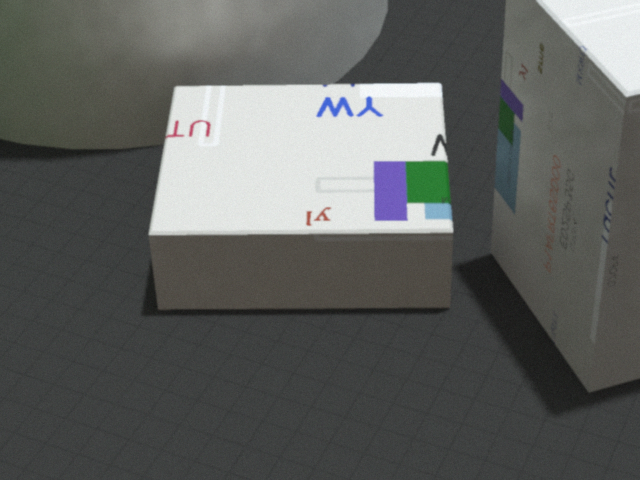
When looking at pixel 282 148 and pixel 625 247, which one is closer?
pixel 625 247

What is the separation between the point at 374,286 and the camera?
0.41 metres

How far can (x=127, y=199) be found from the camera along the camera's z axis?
18.27 inches

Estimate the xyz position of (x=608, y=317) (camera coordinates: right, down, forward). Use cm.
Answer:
(7.4, 2.0, 37.6)

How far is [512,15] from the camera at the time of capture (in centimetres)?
38.2

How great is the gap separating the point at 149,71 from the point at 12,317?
9.5cm

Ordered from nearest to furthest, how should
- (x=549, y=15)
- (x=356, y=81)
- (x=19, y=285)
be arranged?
(x=549, y=15)
(x=19, y=285)
(x=356, y=81)

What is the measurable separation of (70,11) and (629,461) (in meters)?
0.22

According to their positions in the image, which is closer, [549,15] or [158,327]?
[549,15]

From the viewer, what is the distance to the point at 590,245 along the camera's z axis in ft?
1.21

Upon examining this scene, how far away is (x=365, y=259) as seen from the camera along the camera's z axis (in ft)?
1.34

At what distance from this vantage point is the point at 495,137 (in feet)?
1.59

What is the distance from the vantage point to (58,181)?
47.2 cm

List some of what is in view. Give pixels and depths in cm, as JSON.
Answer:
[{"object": "box", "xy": [303, 198], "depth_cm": 41.4}]

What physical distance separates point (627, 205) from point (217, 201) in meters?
0.12

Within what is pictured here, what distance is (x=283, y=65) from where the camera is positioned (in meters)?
0.49

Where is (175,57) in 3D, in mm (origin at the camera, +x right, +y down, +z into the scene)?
(-46, -58, 466)

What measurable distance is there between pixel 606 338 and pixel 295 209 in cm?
9.3
